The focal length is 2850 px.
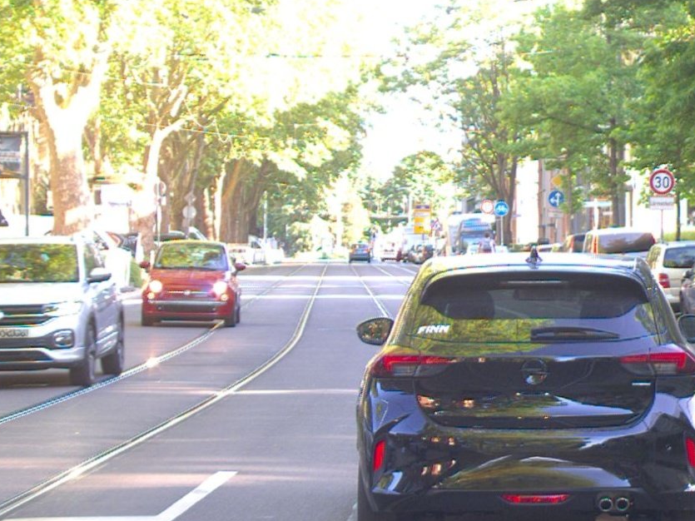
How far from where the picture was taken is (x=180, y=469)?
18.0 m

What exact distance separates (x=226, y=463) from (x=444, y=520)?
5606 mm

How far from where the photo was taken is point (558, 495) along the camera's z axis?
41.1ft

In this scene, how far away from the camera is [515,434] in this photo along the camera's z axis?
1261 cm

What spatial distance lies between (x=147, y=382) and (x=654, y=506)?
15900 millimetres

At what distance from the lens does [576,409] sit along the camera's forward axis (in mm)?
12688

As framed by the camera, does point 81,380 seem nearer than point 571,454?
No

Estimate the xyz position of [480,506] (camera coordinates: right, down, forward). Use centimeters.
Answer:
(59, 109, 1266)

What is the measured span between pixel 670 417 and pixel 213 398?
13.5 m

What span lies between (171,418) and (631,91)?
56.6 m

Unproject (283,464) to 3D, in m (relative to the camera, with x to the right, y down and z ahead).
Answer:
(-0.42, 1.32, 18.64)

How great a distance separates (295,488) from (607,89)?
61.8m

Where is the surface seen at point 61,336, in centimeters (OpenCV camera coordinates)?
(-293, 77, 2936)

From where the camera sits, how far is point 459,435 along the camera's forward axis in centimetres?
1273

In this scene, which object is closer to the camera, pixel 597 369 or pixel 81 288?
pixel 597 369

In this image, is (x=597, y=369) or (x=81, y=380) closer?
(x=597, y=369)

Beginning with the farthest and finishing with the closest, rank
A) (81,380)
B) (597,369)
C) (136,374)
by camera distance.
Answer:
(136,374), (81,380), (597,369)

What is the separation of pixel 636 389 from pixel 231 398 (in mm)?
13238

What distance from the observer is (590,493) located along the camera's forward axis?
41.1 feet

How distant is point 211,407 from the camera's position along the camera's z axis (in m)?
24.6

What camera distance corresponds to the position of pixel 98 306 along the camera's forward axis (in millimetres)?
29287

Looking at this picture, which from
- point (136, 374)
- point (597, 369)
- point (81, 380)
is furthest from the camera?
point (136, 374)

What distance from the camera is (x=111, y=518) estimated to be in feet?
49.7
